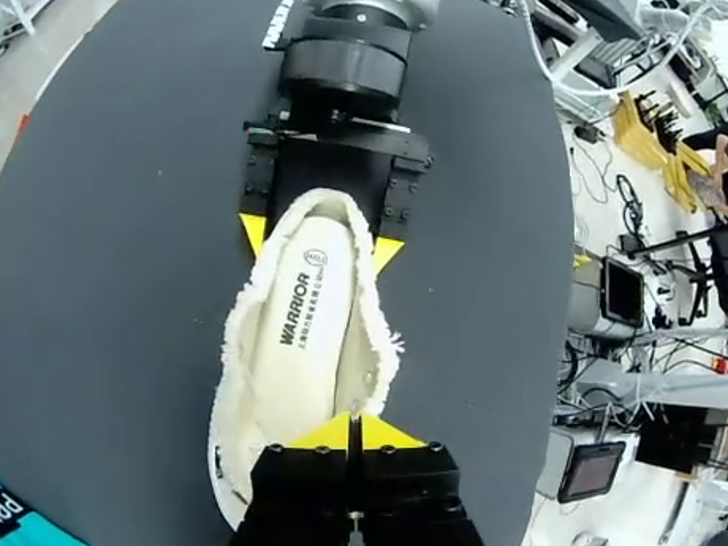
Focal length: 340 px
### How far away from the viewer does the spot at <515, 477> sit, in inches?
10.2 in.

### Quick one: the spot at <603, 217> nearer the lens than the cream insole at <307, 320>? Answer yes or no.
No.

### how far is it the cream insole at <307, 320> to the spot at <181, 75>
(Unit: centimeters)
29.6 cm.

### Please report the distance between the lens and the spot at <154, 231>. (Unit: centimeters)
24.0 cm.

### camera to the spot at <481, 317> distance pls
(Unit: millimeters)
280 mm.

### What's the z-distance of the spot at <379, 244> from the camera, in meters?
0.233 m.

